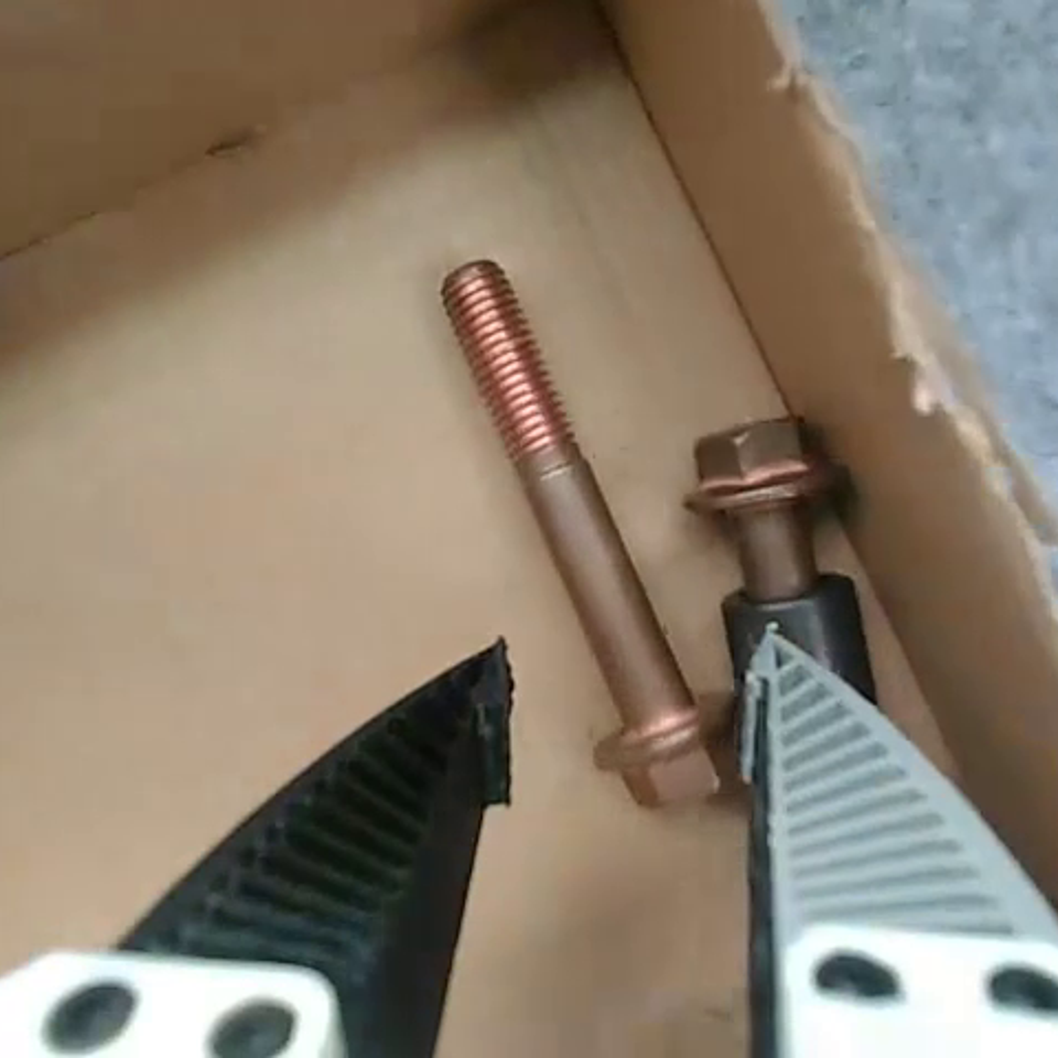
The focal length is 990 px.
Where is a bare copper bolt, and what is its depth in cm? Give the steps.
Location: (569, 541)
Edges: (487, 261), (669, 802)
Size in the image = √((669 - 487)² + (802 - 261)²) = 571 px
Real size ≈ 7.9 cm
Depth = focal length × real size / size in the image = 990 × 7.9 / 571 = 13.7 cm
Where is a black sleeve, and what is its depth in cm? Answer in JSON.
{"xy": [790, 607], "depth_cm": 13.0}
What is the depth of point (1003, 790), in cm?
13.2
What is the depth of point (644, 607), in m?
0.139
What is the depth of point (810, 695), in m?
0.116
